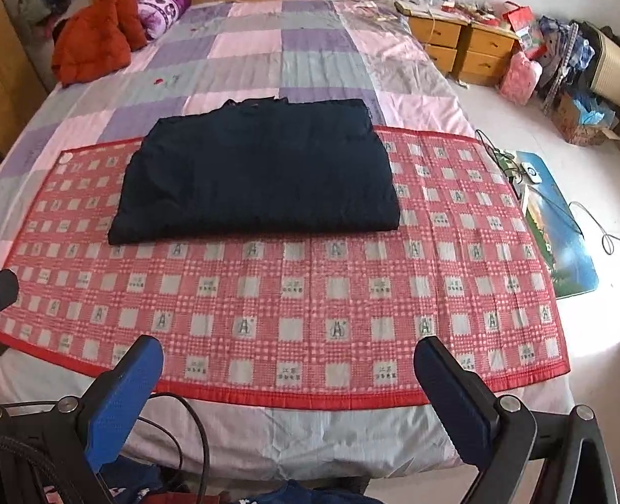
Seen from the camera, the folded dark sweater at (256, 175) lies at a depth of 64.5 centimetres.
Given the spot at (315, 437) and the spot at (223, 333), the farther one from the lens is the spot at (223, 333).
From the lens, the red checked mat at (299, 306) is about 55.2 centimetres away.
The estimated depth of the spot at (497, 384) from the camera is 48.2 centimetres.
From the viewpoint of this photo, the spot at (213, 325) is 52.8 centimetres away.
